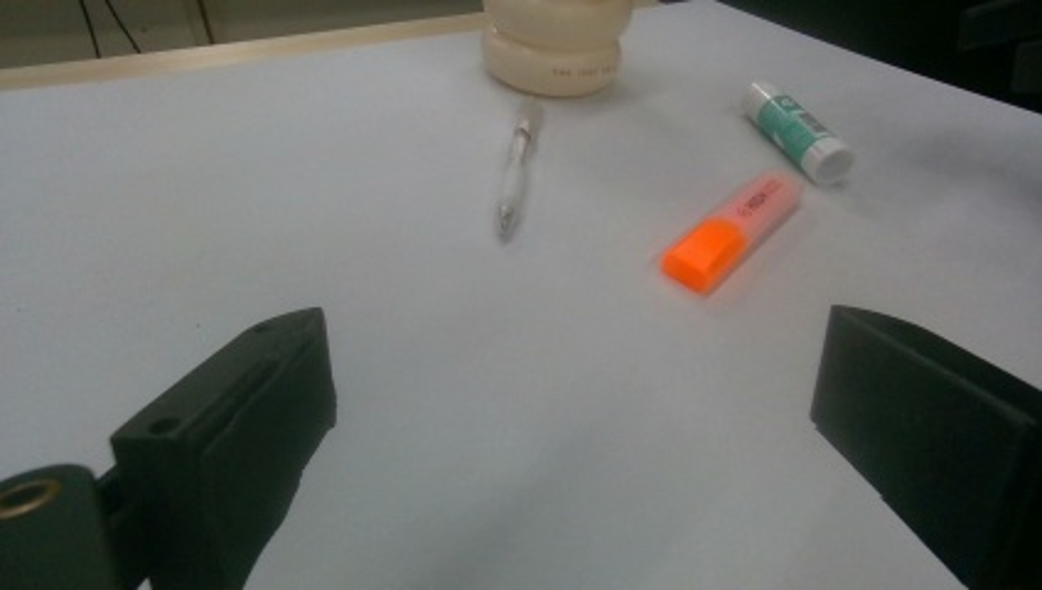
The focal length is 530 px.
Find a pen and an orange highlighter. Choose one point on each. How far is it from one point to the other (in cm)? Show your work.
Pen: at (529, 114), depth ≈ 34.2 cm
Orange highlighter: at (733, 229), depth ≈ 25.0 cm
Difference across the image ≈ 12.7 cm
Depth difference = 34.2 - 25.0 = 9.2 cm
Straight-line distance = √(difference across the image² + depth difference²) = √(12.7² + 9.2²) = 15.7 cm
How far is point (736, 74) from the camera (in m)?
0.442
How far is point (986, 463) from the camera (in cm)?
6.1
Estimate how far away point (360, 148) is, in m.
0.295
